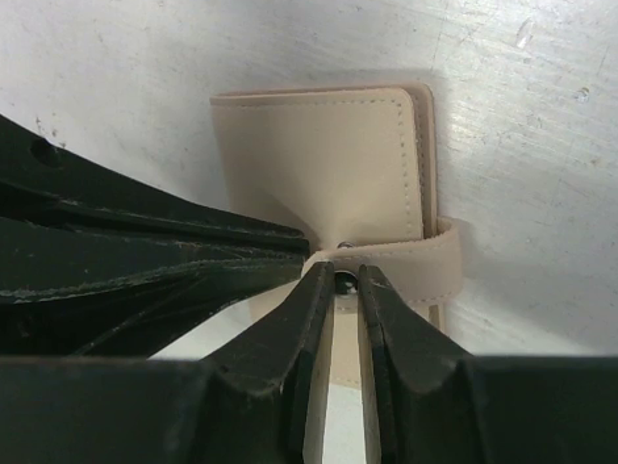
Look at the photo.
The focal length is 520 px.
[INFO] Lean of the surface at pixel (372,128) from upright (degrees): 84
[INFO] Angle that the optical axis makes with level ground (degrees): 49
